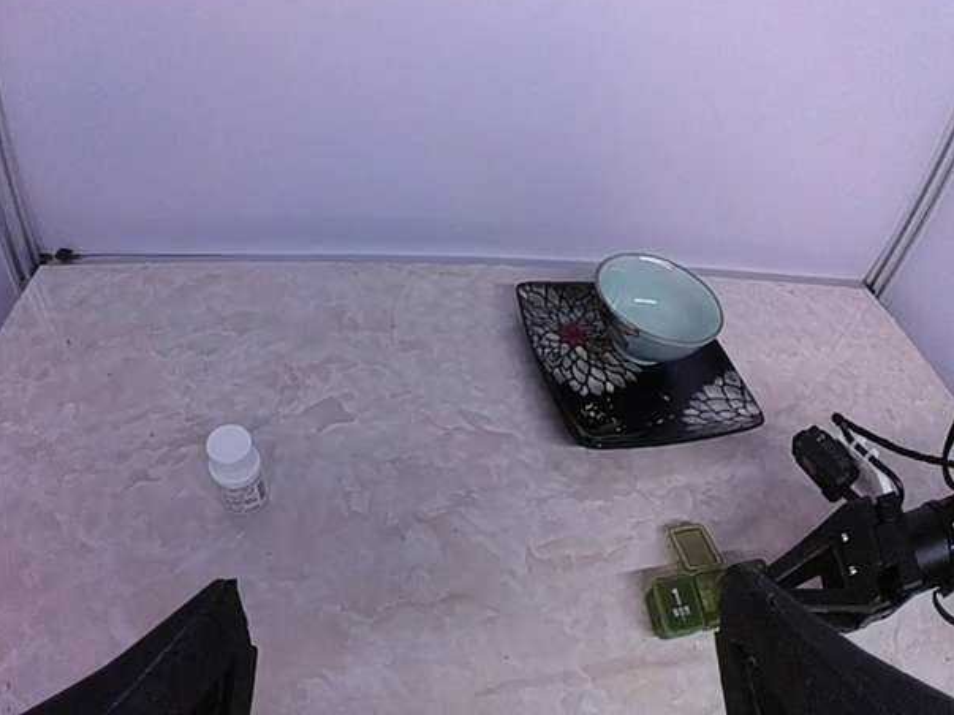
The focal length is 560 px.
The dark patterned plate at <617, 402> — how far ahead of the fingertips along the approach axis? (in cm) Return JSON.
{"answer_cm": 32}
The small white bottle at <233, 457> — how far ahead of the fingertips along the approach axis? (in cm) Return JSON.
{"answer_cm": 17}
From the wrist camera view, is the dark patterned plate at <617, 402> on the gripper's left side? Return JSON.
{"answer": false}
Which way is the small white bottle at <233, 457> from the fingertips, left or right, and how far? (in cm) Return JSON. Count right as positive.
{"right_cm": -14}
